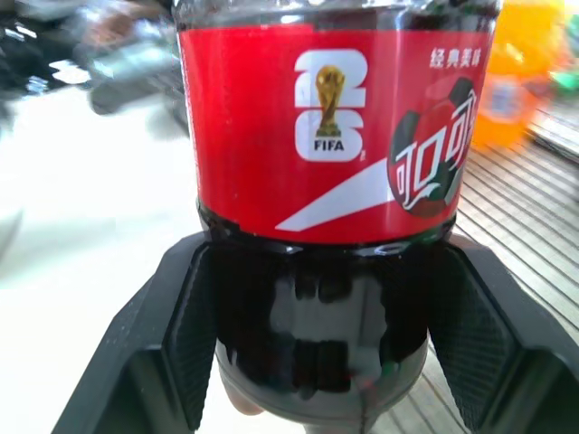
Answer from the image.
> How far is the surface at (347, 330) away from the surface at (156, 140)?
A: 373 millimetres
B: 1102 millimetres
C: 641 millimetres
A
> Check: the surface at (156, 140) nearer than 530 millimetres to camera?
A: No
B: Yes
B
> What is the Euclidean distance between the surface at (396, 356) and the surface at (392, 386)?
8 millimetres.
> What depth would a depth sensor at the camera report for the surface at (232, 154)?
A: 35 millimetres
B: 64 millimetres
B
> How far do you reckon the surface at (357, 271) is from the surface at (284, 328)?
20 millimetres.
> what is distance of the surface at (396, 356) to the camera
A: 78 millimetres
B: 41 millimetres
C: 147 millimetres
A
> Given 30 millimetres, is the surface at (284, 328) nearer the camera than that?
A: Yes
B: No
B
